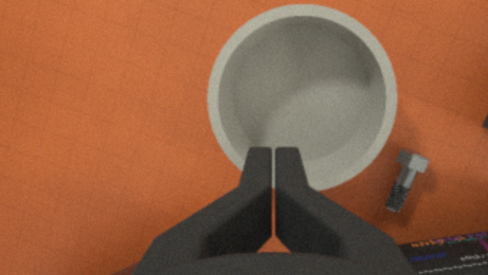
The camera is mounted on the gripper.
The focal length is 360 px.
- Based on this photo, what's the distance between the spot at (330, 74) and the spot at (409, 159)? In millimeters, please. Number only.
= 51
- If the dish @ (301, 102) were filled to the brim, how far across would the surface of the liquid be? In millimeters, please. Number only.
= 64
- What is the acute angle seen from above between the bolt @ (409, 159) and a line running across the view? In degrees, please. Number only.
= 71
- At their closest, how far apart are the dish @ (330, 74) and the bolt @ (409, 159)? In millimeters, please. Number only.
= 17
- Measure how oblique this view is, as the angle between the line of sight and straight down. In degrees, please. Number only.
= 15
